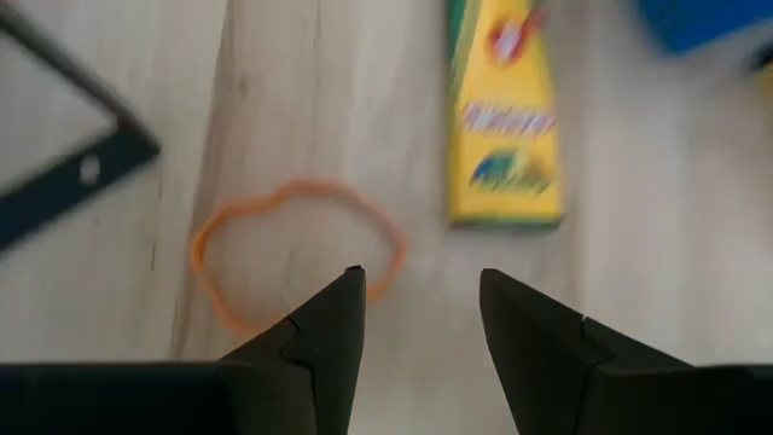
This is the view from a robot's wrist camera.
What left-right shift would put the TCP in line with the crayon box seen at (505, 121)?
0.029 m to the right

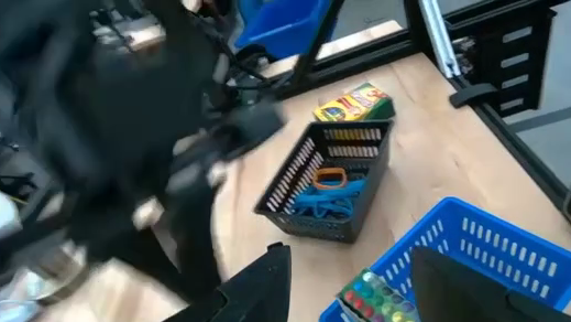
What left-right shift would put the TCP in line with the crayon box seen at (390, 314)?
0.028 m to the right

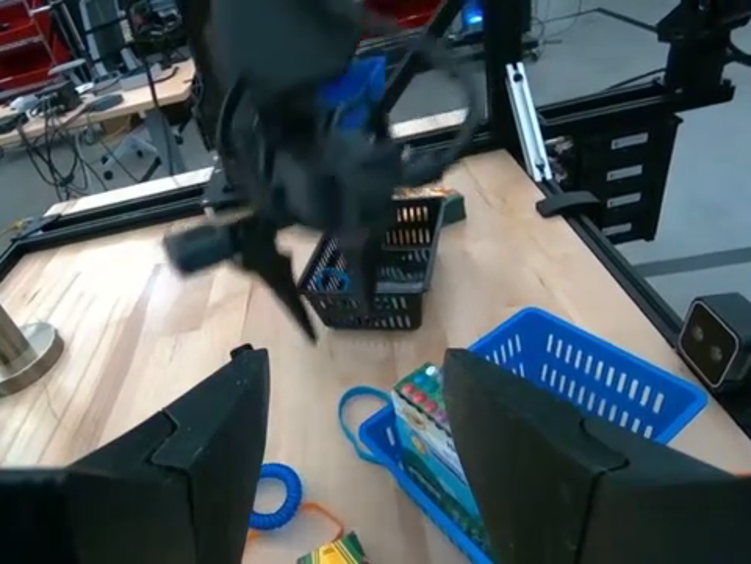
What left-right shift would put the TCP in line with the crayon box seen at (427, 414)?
0.044 m to the right

